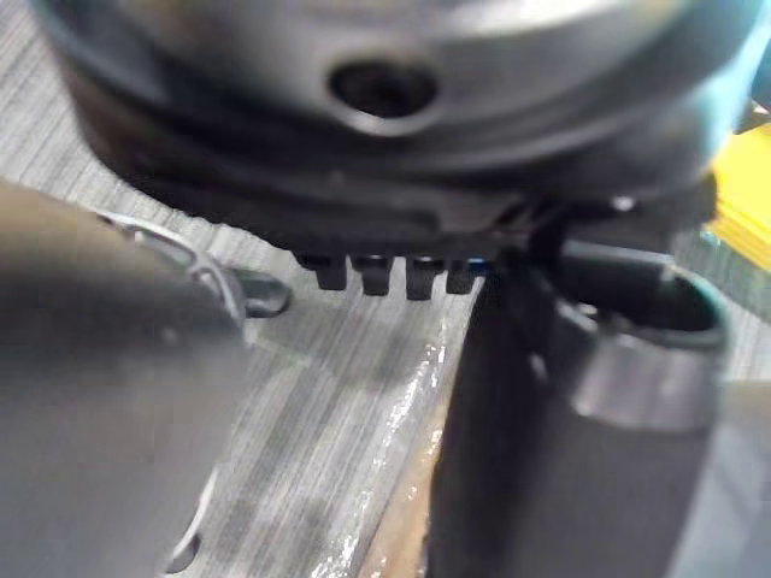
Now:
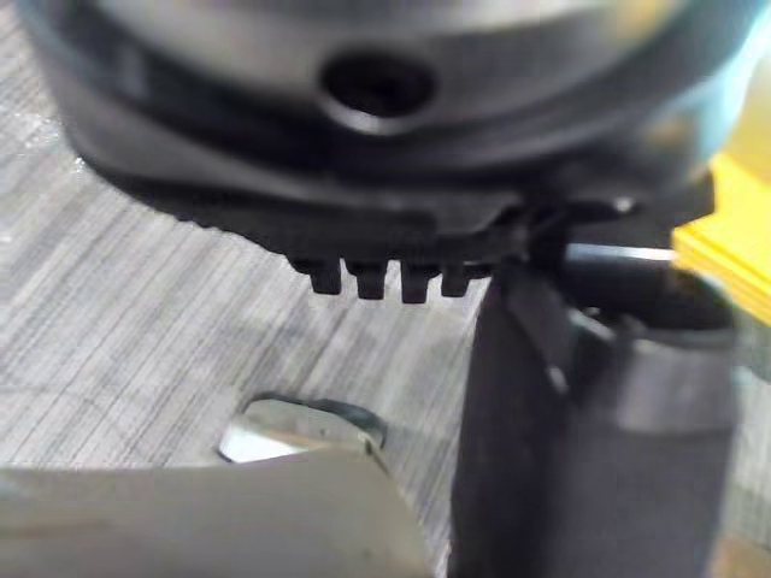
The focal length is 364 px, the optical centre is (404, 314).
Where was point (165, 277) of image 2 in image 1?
[34, 148]
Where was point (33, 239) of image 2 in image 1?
out of view
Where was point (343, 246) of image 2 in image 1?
on the gripper
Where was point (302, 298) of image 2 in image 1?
hidden
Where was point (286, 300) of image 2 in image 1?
hidden
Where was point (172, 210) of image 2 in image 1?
on the gripper
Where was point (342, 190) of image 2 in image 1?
on the gripper
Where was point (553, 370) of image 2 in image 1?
on the gripper
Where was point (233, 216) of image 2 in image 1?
on the gripper
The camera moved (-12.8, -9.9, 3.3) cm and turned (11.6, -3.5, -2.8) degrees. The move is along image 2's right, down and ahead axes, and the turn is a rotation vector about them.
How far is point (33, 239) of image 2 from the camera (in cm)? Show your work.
Same point in image 1: out of view, so can't triangulate
Depth by eye ≈ 54.9 cm
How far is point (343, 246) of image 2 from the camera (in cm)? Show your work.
Same point in image 1: it moves with the camera, so can't triangulate
Depth by eye ≈ 7.5 cm
